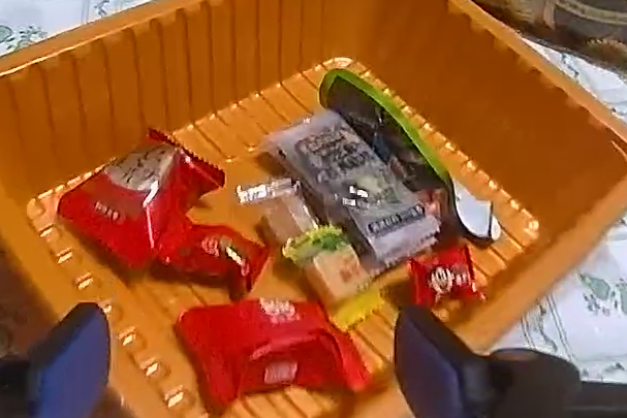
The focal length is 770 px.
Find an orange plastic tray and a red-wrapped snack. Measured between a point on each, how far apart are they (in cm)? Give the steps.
Orange plastic tray: at (220, 63), depth ≈ 39.2 cm
Red-wrapped snack: at (128, 202), depth ≈ 32.2 cm
Difference across the image ≈ 7.4 cm
Depth difference = 39.2 - 32.2 = 7.0 cm
Distance = √(difference across the image² + depth difference²) = √(7.4² + 7.0²) = 10.2 cm
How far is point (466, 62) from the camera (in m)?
0.40
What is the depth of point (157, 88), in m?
0.37
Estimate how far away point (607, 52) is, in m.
0.49
